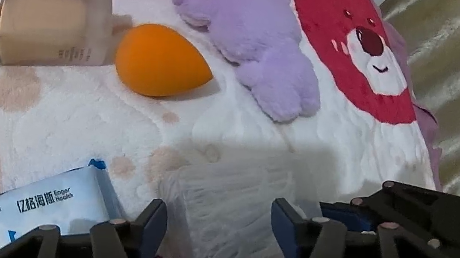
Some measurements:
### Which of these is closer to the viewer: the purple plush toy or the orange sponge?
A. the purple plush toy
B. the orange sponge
B

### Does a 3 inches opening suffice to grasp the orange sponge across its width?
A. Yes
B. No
A

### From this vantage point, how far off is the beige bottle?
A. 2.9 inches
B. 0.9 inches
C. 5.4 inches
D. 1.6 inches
C

